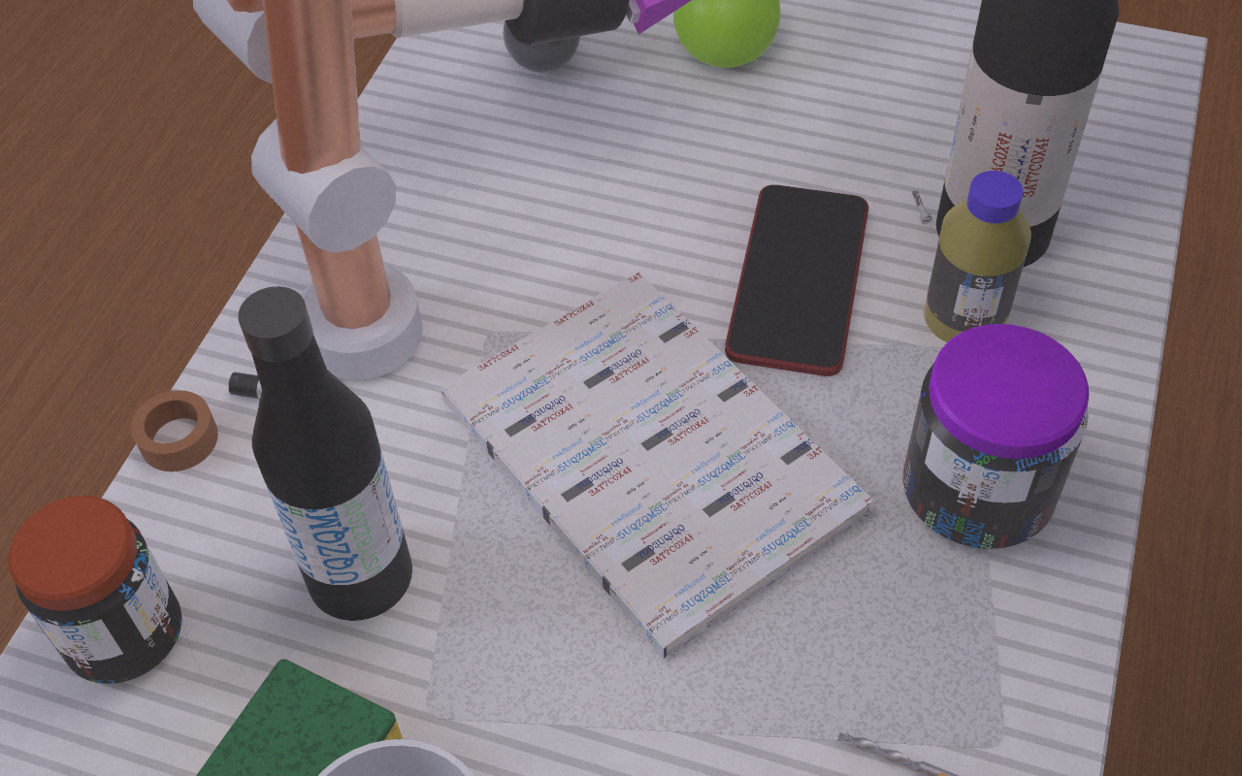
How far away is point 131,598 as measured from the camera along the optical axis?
0.748 metres

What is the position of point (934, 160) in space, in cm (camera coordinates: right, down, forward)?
(21.9, -15.9, 102.3)

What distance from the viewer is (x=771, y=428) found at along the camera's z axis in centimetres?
87.2

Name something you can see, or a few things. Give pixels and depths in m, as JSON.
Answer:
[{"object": "bottle", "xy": [978, 257], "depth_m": 0.859}, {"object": "bolt", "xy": [924, 213], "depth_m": 0.982}]

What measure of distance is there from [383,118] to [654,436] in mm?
352

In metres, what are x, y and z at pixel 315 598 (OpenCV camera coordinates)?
(-0.169, 0.117, 0.813)

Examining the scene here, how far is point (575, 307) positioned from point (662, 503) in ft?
0.516

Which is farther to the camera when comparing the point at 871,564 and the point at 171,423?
the point at 171,423

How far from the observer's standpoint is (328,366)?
91.0cm

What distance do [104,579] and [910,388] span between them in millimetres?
478

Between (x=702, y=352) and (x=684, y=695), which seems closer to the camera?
(x=684, y=695)

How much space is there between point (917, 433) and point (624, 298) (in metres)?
0.222

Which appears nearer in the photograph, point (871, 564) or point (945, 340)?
point (871, 564)

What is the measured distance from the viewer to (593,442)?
86.9 cm

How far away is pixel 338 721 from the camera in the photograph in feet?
2.431

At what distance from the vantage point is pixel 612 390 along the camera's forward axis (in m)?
0.892

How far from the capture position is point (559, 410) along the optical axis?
0.884 meters

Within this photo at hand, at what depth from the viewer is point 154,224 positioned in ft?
6.420
